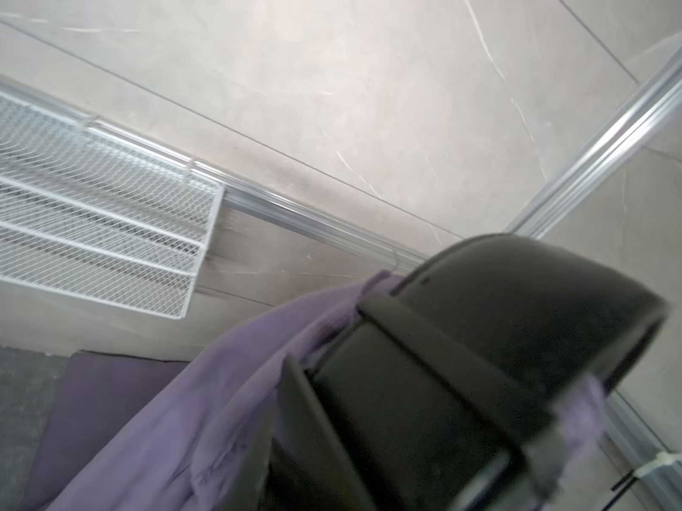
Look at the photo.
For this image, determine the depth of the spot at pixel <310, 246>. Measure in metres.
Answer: Around 0.422 metres.
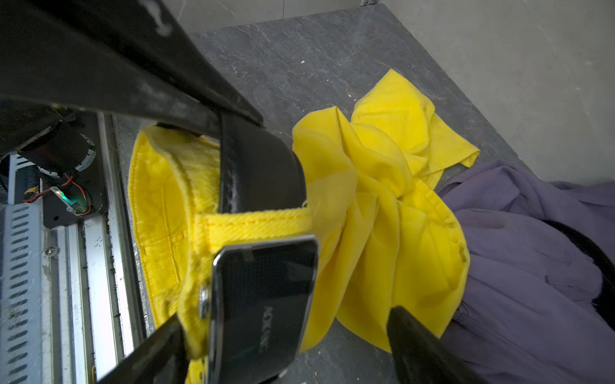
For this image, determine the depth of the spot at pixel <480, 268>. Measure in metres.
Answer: Around 0.248 metres.
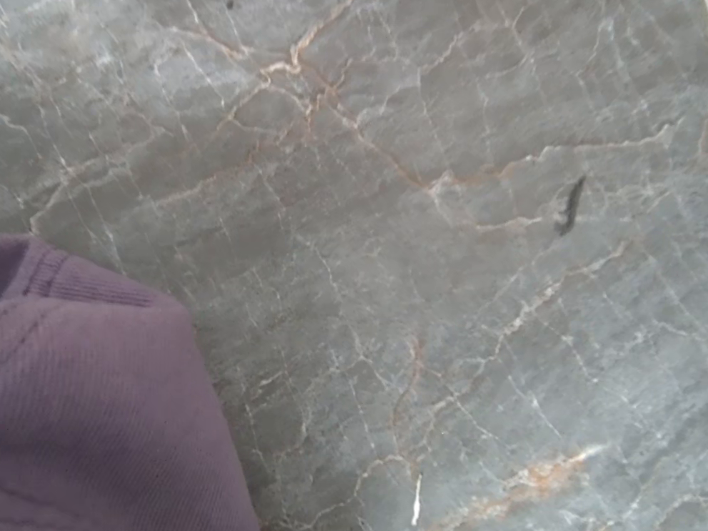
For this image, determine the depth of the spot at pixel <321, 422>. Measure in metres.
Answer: Around 0.160 metres.
